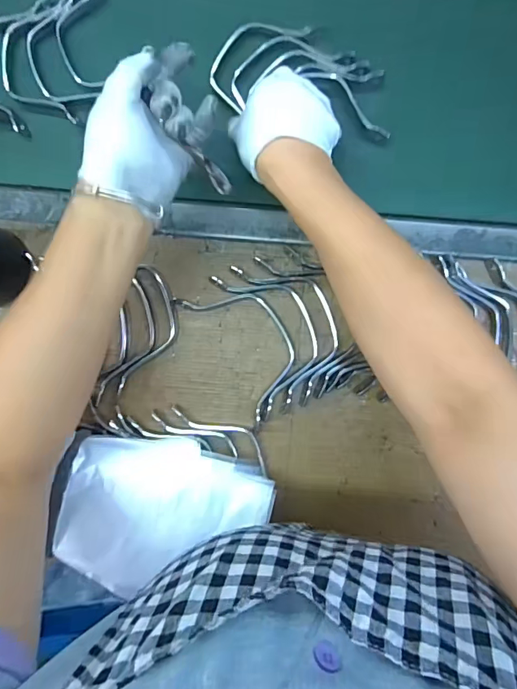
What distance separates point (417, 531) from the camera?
1.361ft

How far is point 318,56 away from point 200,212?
0.20 meters

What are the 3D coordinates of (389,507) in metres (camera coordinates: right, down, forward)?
(0.122, 0.148, 0.425)

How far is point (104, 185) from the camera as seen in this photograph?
29.2 centimetres

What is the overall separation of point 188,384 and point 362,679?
275 millimetres

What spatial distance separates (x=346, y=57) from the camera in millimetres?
413

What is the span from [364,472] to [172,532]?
0.18 m

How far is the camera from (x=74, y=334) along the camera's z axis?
31.9 cm

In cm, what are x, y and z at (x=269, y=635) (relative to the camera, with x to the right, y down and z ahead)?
(0.7, 13.8, 23.3)

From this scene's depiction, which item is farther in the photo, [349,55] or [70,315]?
[349,55]

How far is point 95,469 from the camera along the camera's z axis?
0.39 meters

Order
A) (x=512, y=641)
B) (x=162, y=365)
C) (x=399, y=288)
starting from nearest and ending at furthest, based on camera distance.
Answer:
(x=512, y=641) < (x=399, y=288) < (x=162, y=365)

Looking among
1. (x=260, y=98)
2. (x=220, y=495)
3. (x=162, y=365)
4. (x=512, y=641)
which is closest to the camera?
(x=512, y=641)

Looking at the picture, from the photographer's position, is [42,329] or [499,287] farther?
[499,287]

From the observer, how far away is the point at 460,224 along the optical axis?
0.42 metres

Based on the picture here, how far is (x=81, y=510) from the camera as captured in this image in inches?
15.51

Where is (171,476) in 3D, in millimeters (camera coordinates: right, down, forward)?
(-72, 108, 397)

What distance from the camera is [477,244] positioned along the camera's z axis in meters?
0.41

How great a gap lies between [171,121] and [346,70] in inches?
8.55

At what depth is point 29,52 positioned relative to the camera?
42.9cm

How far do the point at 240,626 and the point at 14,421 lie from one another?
18.6 cm

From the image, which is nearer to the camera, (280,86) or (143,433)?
(280,86)

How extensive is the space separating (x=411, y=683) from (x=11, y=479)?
24.7 cm
